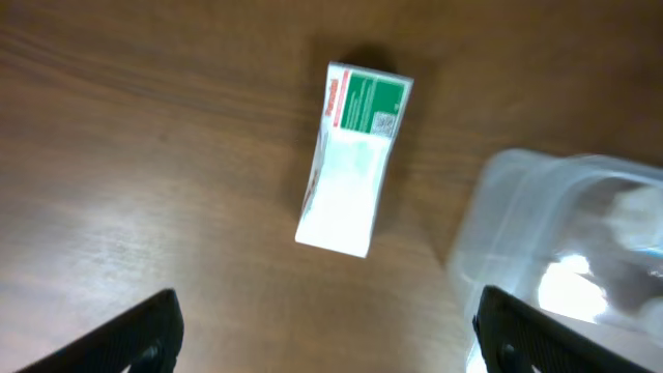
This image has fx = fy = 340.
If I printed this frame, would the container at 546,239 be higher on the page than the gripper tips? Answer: yes
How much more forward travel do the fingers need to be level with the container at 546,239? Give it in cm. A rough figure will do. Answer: 14
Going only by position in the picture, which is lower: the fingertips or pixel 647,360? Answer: pixel 647,360
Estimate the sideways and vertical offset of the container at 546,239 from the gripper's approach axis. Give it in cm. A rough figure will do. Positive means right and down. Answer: (16, 8)
